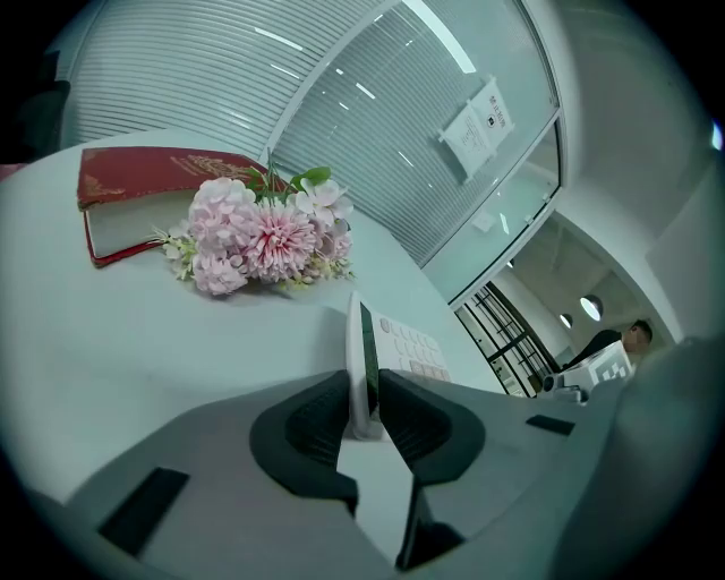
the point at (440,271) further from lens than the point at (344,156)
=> yes
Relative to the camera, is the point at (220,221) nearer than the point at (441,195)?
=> yes
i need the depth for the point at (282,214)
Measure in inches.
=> 4.2 in
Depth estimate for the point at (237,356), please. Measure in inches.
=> 3.8 in
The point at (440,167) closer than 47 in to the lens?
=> yes
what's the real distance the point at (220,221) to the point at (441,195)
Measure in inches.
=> 41.7 in
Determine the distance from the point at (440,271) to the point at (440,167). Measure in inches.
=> 35.3 in
